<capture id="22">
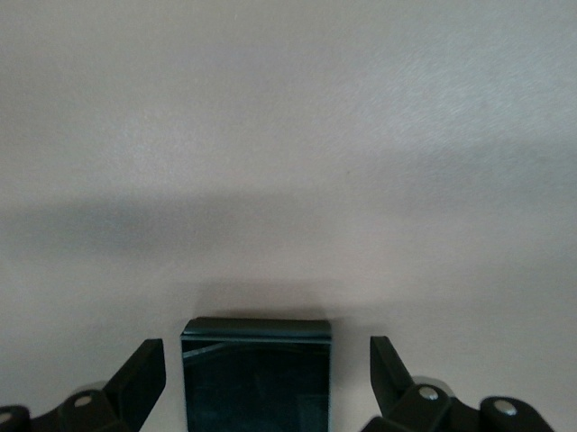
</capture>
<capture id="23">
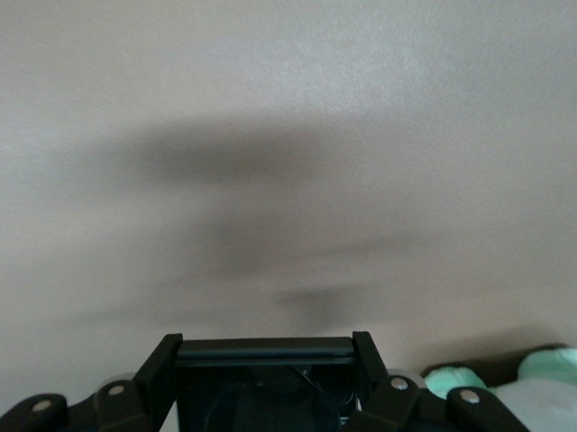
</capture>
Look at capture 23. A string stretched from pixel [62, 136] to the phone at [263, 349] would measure 14.7 cm.
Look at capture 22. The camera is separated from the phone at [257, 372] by 16.1 cm.
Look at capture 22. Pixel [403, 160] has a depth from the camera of 16.0 cm.
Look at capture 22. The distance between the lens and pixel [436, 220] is 16.3 cm.
